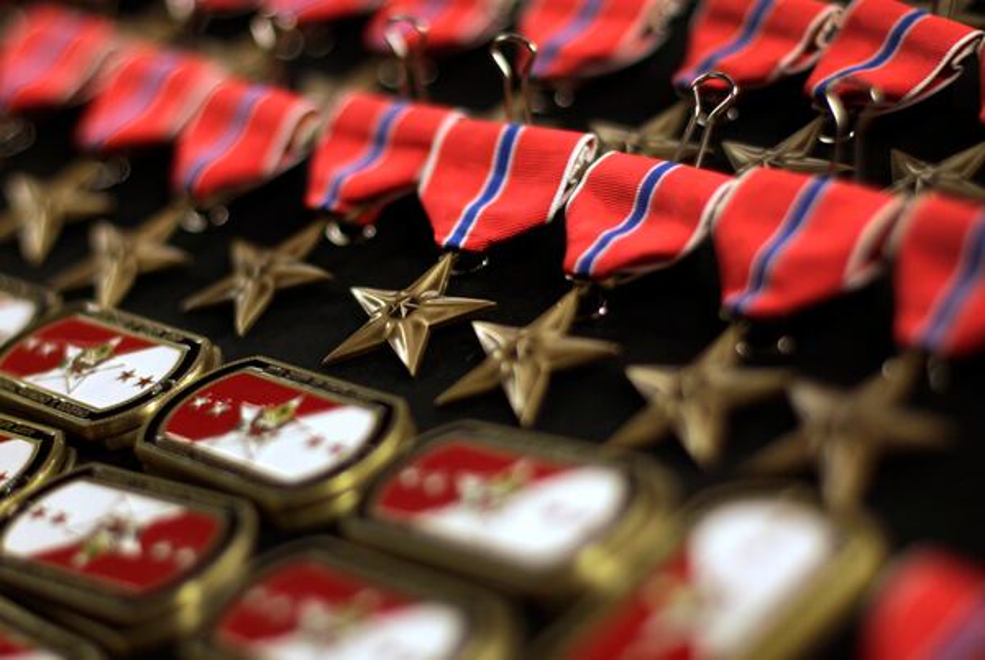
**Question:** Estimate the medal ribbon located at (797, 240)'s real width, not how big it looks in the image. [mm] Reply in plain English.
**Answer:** Around 36 millimetres across.

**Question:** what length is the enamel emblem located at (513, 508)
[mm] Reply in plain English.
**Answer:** Roughly 55 millimetres at its longest.

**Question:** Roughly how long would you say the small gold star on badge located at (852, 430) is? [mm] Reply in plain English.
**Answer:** Somewhere around 32 millimetres.

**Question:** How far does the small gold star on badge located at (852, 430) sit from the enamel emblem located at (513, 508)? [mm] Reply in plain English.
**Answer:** Estimated: 62 millimetres.

